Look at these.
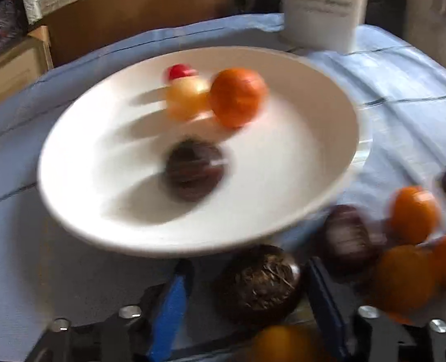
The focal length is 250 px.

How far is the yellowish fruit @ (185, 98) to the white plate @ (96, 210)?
roughly 11.5 cm
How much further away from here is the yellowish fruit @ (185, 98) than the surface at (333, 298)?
roughly 12.7 cm
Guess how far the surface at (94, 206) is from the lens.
roughly 15.3 cm
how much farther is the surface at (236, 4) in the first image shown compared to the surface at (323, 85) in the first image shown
roughly 72.3 cm
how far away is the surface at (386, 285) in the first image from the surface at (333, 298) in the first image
roughly 4.5 cm
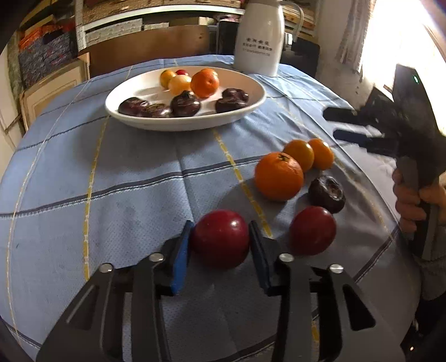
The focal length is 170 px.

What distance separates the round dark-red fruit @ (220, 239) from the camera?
roughly 9.6 cm
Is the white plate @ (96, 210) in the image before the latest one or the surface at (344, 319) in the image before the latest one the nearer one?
the surface at (344, 319) in the image before the latest one
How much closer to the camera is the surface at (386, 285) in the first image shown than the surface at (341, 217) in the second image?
5.1 cm
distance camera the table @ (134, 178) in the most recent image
roughly 15.8 cm
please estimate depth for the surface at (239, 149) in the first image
roughly 19.0 cm
